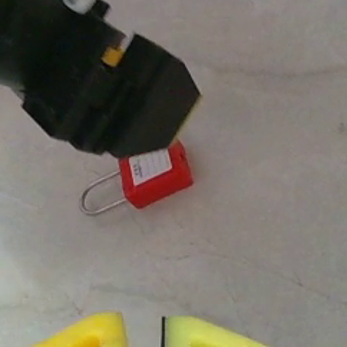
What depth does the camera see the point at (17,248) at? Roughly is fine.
around 44 centimeters
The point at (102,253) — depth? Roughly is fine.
around 40 centimeters
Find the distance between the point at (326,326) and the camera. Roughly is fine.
around 31 centimeters
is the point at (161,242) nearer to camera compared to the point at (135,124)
no
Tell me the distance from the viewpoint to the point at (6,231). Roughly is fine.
around 45 centimeters
